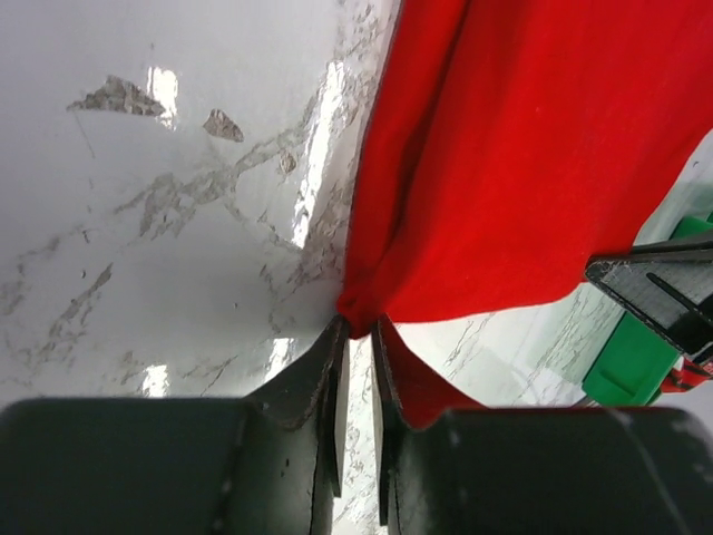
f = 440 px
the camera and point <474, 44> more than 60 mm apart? yes
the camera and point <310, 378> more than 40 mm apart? yes
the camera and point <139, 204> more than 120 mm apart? no
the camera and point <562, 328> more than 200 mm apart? yes
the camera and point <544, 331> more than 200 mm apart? yes
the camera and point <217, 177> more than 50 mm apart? yes
